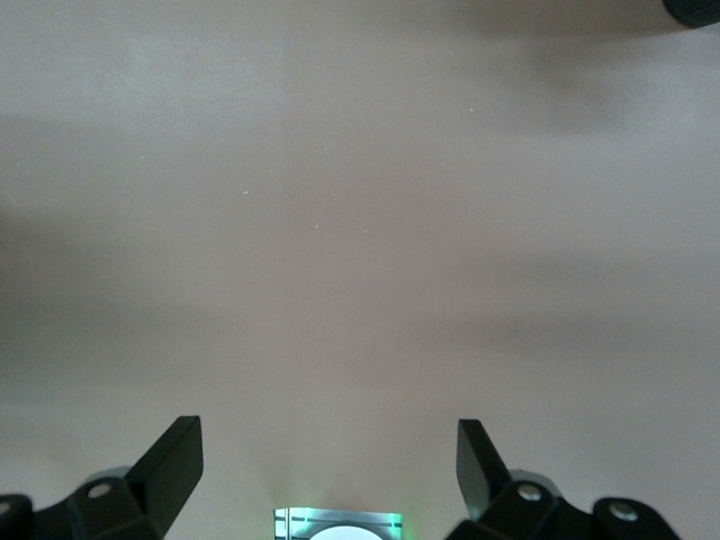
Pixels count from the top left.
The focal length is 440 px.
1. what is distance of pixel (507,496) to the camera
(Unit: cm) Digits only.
10.4
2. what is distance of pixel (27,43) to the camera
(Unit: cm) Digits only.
48.8
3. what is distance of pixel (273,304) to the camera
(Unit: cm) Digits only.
56.4
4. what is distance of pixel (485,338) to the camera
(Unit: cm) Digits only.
56.9
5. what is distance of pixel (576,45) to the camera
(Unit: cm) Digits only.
47.6
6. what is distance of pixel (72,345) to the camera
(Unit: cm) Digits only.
58.8
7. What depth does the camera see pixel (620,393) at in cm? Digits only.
58.5
